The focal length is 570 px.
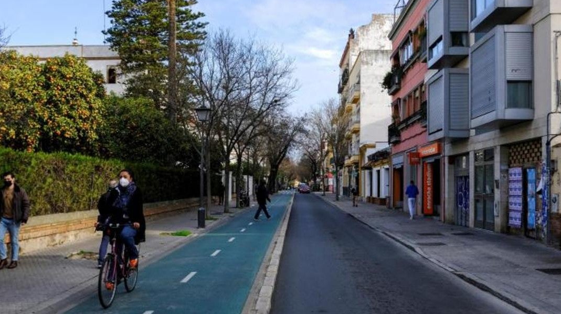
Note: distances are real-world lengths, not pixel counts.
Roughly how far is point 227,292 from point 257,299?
87 centimetres

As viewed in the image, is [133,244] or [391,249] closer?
[133,244]

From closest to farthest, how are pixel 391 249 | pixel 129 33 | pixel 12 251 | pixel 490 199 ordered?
pixel 12 251
pixel 391 249
pixel 490 199
pixel 129 33

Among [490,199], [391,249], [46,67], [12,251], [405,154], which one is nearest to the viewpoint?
[12,251]

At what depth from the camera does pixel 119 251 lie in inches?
322

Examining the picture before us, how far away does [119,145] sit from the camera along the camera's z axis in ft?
96.8

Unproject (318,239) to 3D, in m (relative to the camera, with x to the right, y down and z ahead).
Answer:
(1.21, 2.59, 17.89)

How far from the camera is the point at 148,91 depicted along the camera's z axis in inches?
1474

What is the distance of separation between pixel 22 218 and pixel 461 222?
16.7 m

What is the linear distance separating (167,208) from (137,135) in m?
4.38

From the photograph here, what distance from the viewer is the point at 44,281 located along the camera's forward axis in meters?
9.50

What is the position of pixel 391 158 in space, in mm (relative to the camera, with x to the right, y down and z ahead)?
(7346, 88, 37584)

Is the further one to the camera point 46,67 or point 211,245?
point 46,67

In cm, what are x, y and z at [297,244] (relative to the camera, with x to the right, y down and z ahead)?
(47, 248, 1603)

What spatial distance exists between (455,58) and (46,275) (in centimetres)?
1648

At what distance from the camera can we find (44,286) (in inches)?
354

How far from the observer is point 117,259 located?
807 cm

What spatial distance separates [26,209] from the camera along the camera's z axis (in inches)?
415

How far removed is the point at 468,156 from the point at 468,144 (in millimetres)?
803

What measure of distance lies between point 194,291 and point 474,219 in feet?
47.3

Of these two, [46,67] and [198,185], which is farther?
[198,185]

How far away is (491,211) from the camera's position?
1891 centimetres

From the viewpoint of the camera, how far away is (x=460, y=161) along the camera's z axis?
22.7 metres
